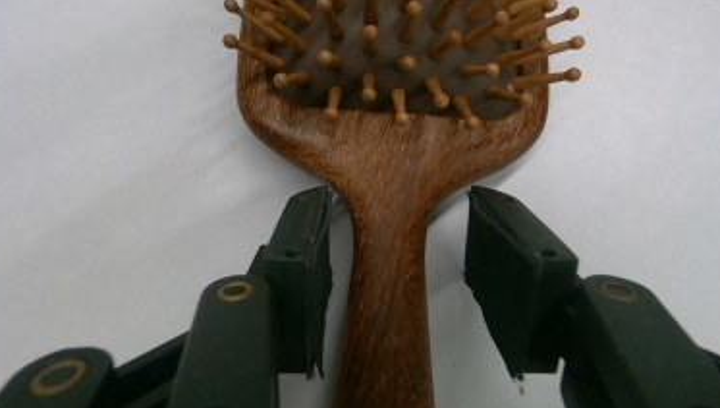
Input: I'd like the distance from the camera to the surface at <109, 26>.
Output: roughly 12.3 centimeters
Input: I'd like the distance from the camera to the surface at <305, 263>.
Output: roughly 6.9 centimeters
Input: I'd like the distance from the camera to the surface at <524, 136>.
Output: roughly 9.6 centimeters
Input: I'd like the distance from the camera to the surface at <41, 14>.
Output: roughly 12.3 centimeters
Input: I'd like the distance from the camera to the surface at <668, 223>.
Output: roughly 12.0 centimeters
Input: I'd like the distance from the camera to the surface at <261, 120>.
Output: roughly 9.2 centimeters
Input: how far is the surface at <305, 263> from the surface at <668, 223> in real life
Output: roughly 10.9 centimeters
